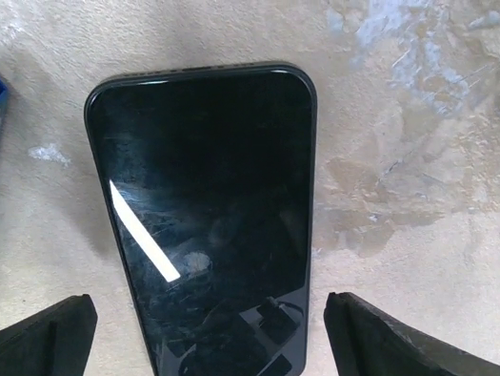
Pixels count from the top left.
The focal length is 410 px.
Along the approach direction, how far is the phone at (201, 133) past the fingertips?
28 millimeters
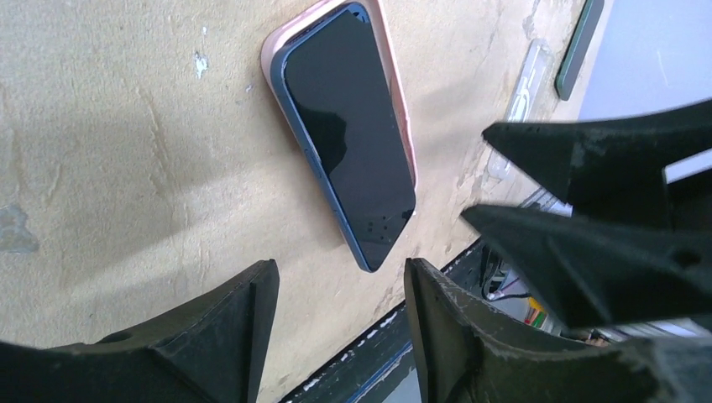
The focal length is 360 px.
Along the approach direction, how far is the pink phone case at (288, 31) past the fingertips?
79 millimeters
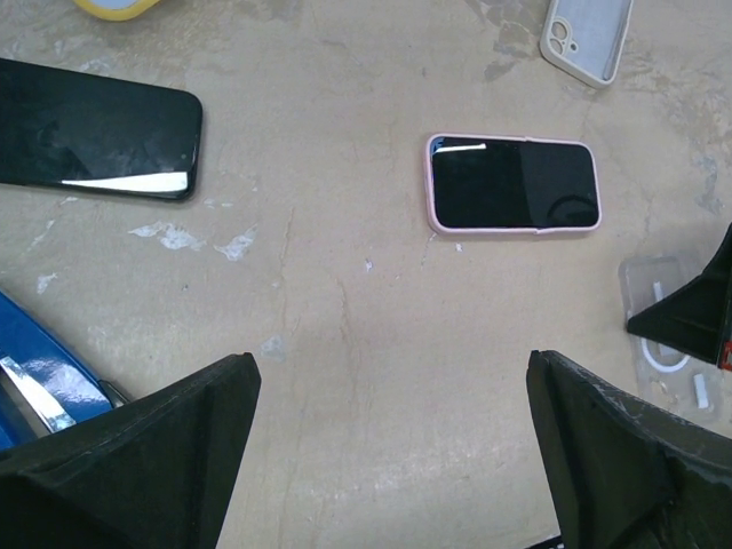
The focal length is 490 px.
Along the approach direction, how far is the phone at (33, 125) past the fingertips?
171 millimeters
